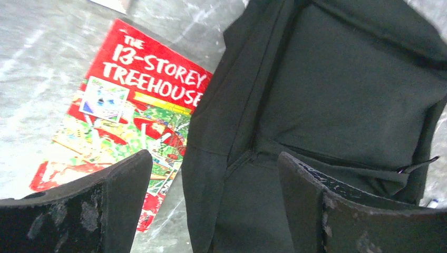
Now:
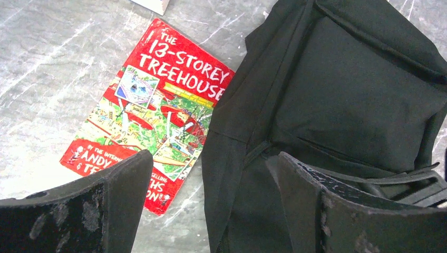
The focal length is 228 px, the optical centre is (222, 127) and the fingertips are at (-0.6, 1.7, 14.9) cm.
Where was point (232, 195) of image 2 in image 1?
[215, 206]
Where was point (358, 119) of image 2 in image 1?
[350, 119]
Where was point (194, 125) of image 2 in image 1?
[172, 135]
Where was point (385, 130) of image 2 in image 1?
[380, 128]
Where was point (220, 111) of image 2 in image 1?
[197, 121]
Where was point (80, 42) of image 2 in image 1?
[35, 53]
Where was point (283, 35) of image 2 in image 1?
[263, 30]
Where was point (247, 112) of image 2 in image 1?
[226, 122]
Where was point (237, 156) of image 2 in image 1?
[217, 171]
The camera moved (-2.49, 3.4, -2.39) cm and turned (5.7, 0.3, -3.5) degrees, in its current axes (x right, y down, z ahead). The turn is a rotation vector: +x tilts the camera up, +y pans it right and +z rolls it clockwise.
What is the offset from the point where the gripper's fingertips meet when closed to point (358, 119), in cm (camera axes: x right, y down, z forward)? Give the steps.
In image 1: (350, 119)
Lens distortion: small
Without the rotation = (350, 119) rotated by (-5.7, -0.3, 3.5) degrees = (348, 149)
Shift in y = 149 - 119 = 30 px
Pixels from centre = 149 - 127 = 22 px
Depth = (focal length · move down - pixels from centre · move ahead) / shift = (228 · 3.4 - 22 · (-2.39)) / 30 = (775.2 - (-52.58)) / 30 = 827.78 / 30 = 27.6 cm
Right of the camera = (x - centre x) · depth / focal length = (358 - 222) · 27.6 / 228 = 16.5 cm
Down from the camera = (y - centre y) · depth / focal length = (119 - 127) · 27.6 / 228 = -1.0 cm
Offset = (right, down, depth) - fingertips = (16.5, -1.0, 27.6) - (-0.6, 1.7, 14.9) = (17.1, -2.7, 12.7) cm
Would closing now pinch that exact spot? no
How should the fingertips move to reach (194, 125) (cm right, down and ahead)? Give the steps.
In image 1: (172, 135)
Lens distortion: small
Without the rotation = (172, 135) rotated by (-5.7, -0.3, 3.5) degrees = (169, 155)
Shift in y = 155 - 125 = 30 px
Pixels from centre = 155 - 127 = 28 px
Depth = (focal length · move down - pixels from centre · move ahead) / shift = (228 · 3.4 - 28 · (-2.39)) / 30 = (775.2 - (-66.92)) / 30 = 842.12 / 30 = 28.1 cm
Right of the camera = (x - centre x) · depth / focal length = (194 - 222) · 28.1 / 228 = -3.5 cm
Down from the camera = (y - centre y) · depth / focal length = (125 - 127) · 28.1 / 228 = -0.2 cm
Offset = (right, down, depth) - fingertips = (-3.5, -0.2, 28.1) - (-0.6, 1.7, 14.9) = (-2.9, -1.9, 13.2) cm
Would closing now pinch that exact spot? no
